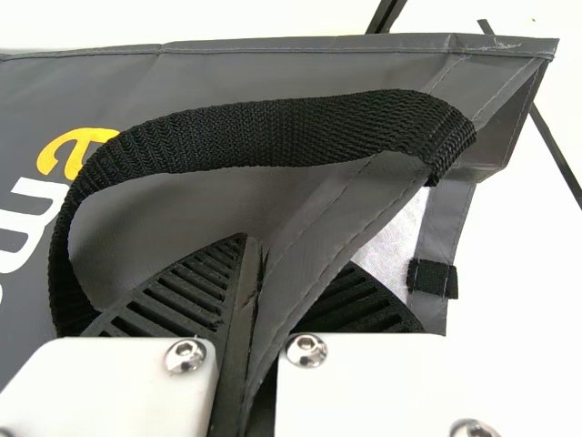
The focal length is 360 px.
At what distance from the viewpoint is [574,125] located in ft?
1.621

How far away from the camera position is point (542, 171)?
46.5 centimetres

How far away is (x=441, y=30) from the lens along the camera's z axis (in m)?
0.500

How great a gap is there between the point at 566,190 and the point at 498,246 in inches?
5.44

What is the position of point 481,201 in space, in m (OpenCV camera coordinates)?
(0.235, -0.014, 0.436)

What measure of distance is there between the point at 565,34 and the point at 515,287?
1.356ft

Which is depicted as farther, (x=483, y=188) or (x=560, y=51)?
(x=560, y=51)

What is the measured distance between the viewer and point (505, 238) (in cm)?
42.8

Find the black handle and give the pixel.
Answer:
(263, 133)

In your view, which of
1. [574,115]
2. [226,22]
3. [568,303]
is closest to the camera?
[226,22]

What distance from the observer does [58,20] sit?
0.314 meters

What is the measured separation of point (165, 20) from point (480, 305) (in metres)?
0.445

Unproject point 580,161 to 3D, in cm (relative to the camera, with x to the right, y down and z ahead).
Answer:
(39.5, -7.0, 47.8)

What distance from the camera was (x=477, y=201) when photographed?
0.435 m

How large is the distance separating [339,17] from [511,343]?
41.8 cm

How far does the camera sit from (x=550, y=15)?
545mm

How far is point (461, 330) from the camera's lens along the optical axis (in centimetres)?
38.7

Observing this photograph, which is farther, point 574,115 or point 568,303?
point 574,115
